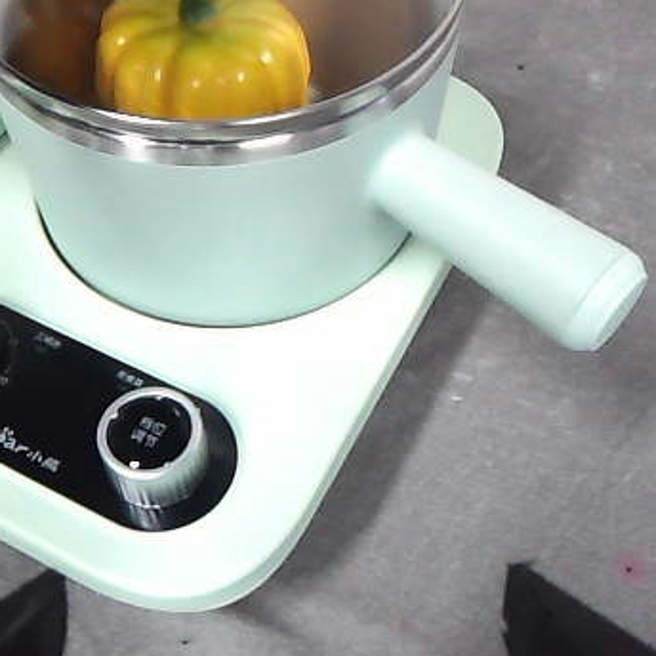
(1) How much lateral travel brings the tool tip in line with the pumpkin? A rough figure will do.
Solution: From here, 1 inch left.
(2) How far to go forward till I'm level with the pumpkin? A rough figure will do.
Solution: Roughly 9 inches.
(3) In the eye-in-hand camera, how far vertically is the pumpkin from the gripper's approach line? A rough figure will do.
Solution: You need 3 inches up.
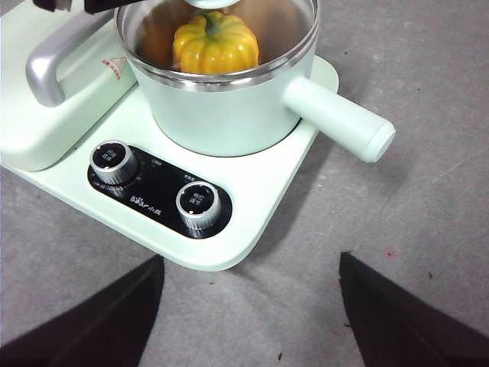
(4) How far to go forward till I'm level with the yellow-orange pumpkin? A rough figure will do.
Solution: Roughly 9 inches.
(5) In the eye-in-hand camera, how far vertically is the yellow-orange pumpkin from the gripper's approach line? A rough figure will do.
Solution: You need 3 inches up.
